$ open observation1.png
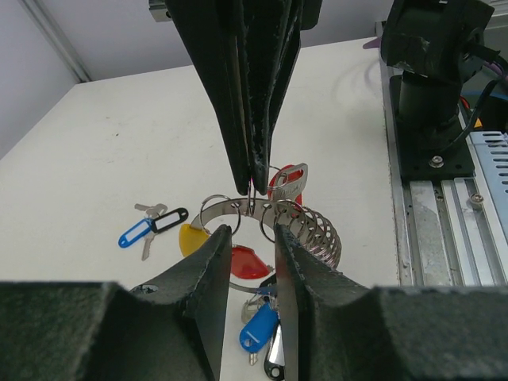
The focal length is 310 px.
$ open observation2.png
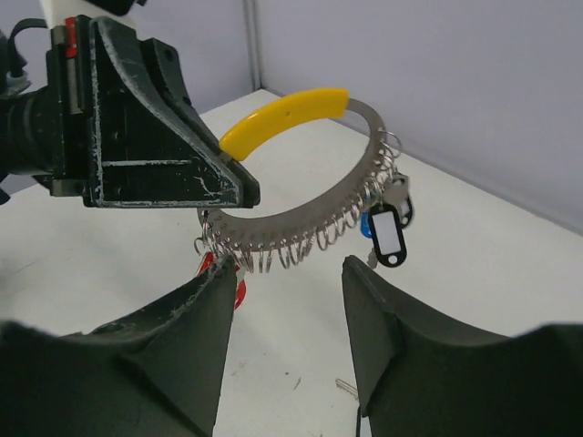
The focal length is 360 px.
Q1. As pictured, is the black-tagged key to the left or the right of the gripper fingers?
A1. right

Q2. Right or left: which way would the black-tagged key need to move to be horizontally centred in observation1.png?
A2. right

